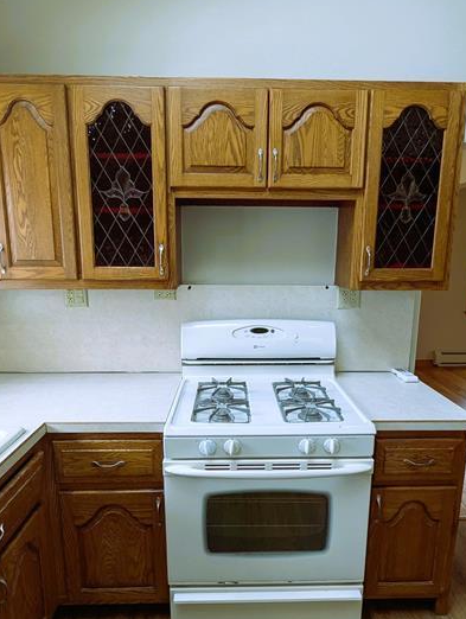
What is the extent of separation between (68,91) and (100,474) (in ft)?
4.91

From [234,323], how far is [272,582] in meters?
1.11

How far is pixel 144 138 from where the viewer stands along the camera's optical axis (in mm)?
1647

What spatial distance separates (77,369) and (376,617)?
5.93ft

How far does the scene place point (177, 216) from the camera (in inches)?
73.6

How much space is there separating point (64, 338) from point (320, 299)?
1337mm

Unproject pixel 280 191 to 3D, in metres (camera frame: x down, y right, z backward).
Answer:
(-0.48, 0.20, -1.67)

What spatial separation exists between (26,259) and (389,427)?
1628 mm

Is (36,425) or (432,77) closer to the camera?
(36,425)

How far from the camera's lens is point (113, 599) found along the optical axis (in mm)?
1585

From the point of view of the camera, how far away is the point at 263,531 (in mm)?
1495

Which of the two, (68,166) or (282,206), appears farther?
(282,206)

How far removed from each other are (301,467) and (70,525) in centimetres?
94

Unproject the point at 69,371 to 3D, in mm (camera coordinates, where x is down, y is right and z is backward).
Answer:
(331, -855, -2074)

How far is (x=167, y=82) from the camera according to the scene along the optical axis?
1.61 meters

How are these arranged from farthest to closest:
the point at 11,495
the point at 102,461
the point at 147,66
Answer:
the point at 147,66, the point at 102,461, the point at 11,495

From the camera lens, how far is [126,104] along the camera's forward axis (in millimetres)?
1620

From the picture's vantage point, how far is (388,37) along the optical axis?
6.28ft

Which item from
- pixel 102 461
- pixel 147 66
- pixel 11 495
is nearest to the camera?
pixel 11 495

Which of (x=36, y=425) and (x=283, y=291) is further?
(x=283, y=291)

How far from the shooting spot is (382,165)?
1686 mm

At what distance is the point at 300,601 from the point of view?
1518 mm

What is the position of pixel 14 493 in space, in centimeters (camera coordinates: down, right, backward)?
(60, -70, -126)
